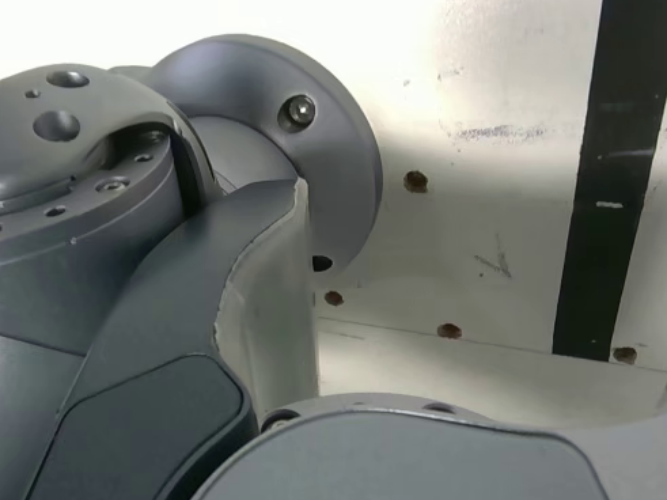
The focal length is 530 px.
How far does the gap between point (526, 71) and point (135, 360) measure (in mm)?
142

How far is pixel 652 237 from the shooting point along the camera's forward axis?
179 millimetres

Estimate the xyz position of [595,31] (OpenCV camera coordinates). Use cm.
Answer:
(7.3, -6.1, 15.1)

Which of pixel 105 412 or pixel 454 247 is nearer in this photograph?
pixel 105 412

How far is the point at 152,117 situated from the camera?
108 mm

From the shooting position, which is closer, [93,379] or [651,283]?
[93,379]

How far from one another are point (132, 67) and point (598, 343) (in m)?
0.21

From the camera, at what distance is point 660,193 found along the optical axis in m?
0.17

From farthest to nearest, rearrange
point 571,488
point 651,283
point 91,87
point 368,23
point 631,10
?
point 651,283 → point 368,23 → point 631,10 → point 91,87 → point 571,488

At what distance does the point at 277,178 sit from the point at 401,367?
119 mm

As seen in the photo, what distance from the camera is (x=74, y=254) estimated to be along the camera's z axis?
0.09 metres

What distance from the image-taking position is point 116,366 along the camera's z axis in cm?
7.3

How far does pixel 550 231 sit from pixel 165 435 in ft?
0.53

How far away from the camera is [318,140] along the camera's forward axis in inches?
7.06

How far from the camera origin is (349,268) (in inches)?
8.90

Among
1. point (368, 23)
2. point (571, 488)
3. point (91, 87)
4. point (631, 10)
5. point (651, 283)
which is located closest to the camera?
point (571, 488)

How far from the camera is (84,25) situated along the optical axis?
200mm

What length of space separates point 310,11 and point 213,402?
143 millimetres

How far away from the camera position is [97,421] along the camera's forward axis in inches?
2.60

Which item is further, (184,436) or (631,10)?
(631,10)

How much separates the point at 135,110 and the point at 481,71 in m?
0.11

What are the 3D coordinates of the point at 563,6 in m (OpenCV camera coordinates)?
(0.064, -0.068, 0.150)

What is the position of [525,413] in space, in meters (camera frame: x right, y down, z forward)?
(0.084, 0.072, 0.241)
